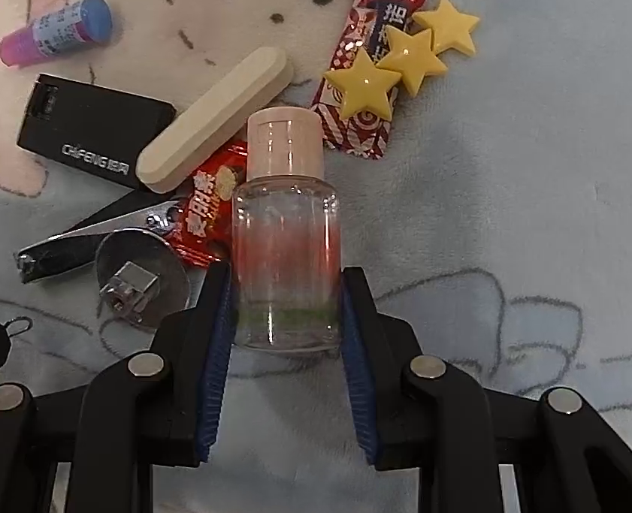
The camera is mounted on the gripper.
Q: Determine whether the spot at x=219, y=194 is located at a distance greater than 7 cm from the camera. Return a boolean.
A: True
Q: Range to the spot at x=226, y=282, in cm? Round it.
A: It's roughly 11 cm from the lens.
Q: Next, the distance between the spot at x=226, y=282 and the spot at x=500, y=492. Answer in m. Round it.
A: It comes to 0.08 m.
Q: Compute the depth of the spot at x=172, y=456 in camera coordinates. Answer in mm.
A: Its depth is about 72 mm.
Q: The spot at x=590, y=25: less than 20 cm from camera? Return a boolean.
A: True
